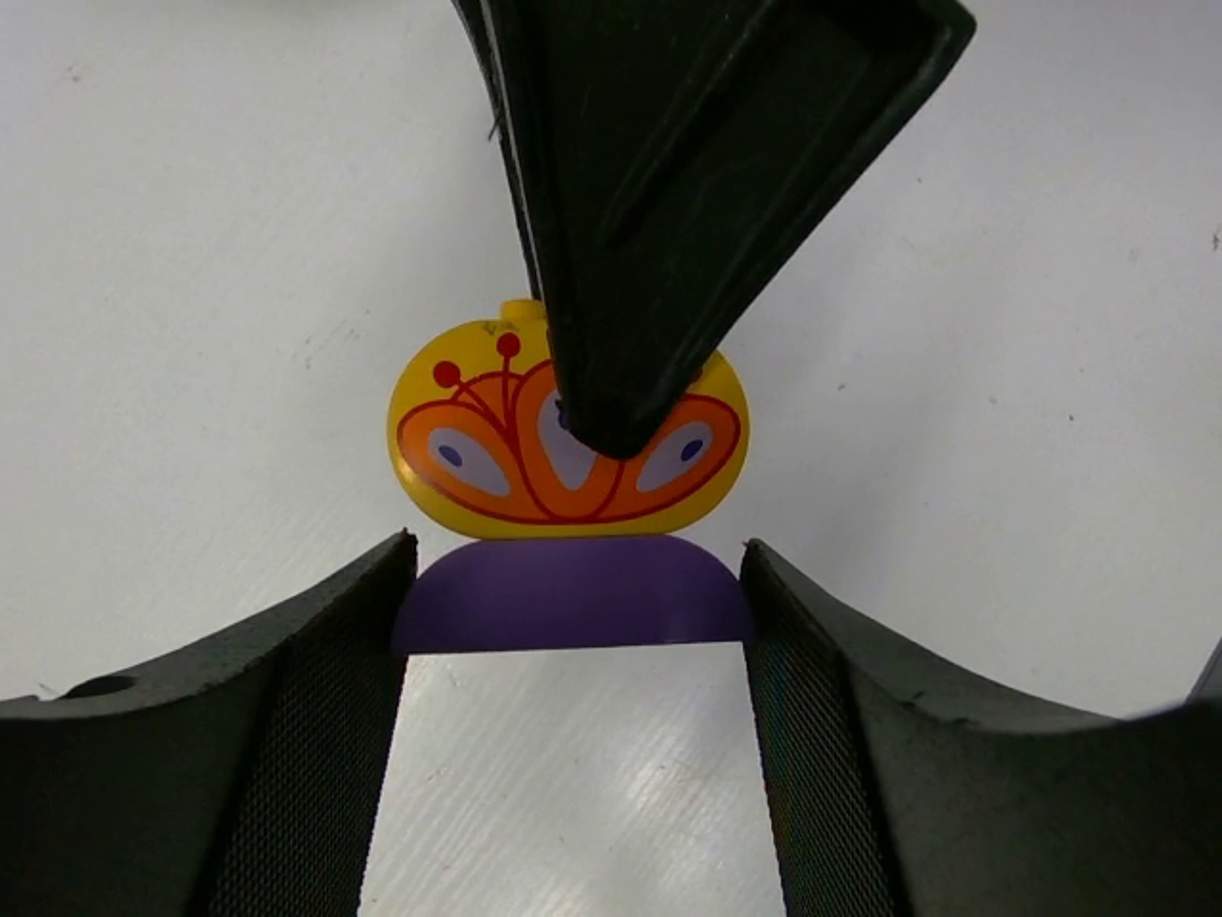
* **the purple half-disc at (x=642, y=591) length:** 5.8cm
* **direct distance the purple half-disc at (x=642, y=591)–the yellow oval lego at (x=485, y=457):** 3.5cm
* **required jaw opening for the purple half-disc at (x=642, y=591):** 1.8cm
